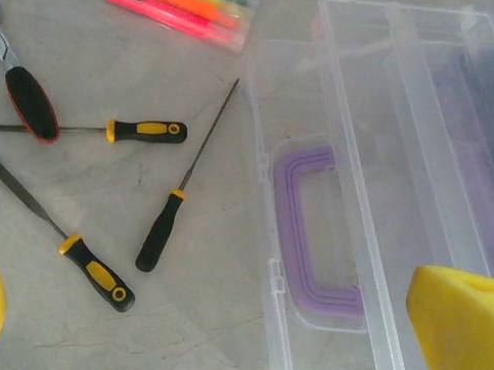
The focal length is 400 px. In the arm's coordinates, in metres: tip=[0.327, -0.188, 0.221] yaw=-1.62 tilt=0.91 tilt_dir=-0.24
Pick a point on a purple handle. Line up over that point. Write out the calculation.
Purple handle: pixel (294, 239)
Spot straight below the gripper: (133, 311)
Offset right in the image ≈ 0.119 m
Offset up in the image ≈ 0.051 m
Image right, in the arm's axes = (cos(yaw), sin(yaw)) = (cos(-1.62), sin(-1.62)) = (-0.049, -0.999)
Image up, in the arm's axes = (-sin(yaw), cos(yaw)) = (0.999, -0.049)
Move = offset right × image right + offset up × image up = 0.119 × (-0.049, -0.999) + 0.051 × (0.999, -0.049) = (0.045, -0.121) m
Goal = tip + move = (0.327, -0.188) + (0.045, -0.121) = (0.372, -0.309) m
Distance to move = √(0.045² + (-0.121)²) = 0.129 m
Lined up already (within 0.02 m)? 0.129 ≥ 0.02, so no
